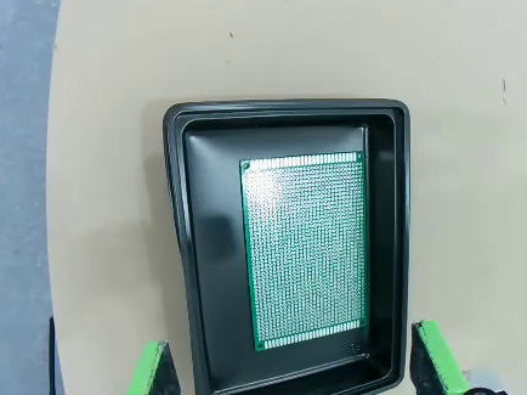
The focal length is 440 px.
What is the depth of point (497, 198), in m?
0.334
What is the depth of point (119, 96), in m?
0.215
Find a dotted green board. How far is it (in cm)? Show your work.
Location: (301, 201)
Edges: (301, 155), (315, 337)
Size in pixels = √((315 − 301)² + (337 − 155)²) = 183 px
Real size ≈ 12.0 cm
Distance = focal length × real size / size in pixels = 440 × 12.0 / 183 = 28.9 cm
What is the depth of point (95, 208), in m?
0.219
